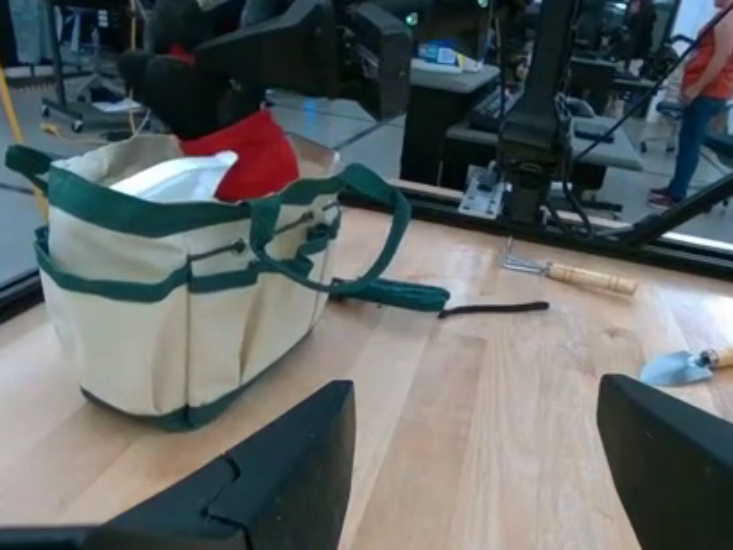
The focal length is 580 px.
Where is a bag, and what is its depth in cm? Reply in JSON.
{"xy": [189, 283], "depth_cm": 30.4}
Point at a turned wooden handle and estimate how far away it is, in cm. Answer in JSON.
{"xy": [563, 273], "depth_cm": 64.3}
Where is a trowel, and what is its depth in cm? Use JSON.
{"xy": [678, 369], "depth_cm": 48.7}
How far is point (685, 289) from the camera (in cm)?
66.9
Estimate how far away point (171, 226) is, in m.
0.287
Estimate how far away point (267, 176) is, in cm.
37.2
